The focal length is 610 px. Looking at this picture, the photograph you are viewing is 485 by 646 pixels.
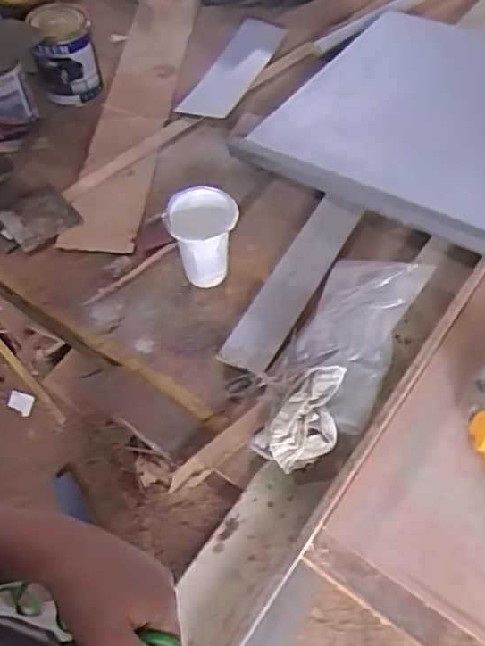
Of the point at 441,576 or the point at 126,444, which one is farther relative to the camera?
the point at 126,444

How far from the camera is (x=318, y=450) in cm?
70.8

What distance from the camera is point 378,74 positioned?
1.072 m

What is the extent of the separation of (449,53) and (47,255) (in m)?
0.758

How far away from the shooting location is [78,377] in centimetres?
157.5

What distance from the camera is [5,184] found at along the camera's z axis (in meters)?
0.970

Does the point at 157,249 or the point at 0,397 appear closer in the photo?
the point at 157,249

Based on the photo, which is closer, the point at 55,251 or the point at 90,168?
the point at 55,251

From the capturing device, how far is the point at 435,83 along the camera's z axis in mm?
1010

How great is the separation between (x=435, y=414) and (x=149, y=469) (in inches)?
35.00

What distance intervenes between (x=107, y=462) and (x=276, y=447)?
0.943 meters

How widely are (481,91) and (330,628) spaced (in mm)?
1134

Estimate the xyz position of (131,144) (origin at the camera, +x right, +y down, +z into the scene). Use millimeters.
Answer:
(-188, -303, 1028)

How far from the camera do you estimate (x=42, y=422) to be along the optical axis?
5.243ft

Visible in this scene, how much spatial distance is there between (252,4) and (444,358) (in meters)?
0.825

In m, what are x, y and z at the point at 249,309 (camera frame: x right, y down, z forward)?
(0.010, -0.019, 0.847)

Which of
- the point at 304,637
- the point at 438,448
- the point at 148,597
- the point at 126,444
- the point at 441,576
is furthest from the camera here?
the point at 126,444

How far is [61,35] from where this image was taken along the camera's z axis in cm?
97.1

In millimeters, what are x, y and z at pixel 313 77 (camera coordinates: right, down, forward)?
(126, -435, 1079)

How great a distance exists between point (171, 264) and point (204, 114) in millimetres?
318

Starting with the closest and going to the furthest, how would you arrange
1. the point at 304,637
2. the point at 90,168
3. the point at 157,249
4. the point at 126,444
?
the point at 157,249 < the point at 90,168 < the point at 304,637 < the point at 126,444

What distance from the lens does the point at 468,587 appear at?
66.2 centimetres

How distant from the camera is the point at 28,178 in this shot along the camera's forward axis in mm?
1000
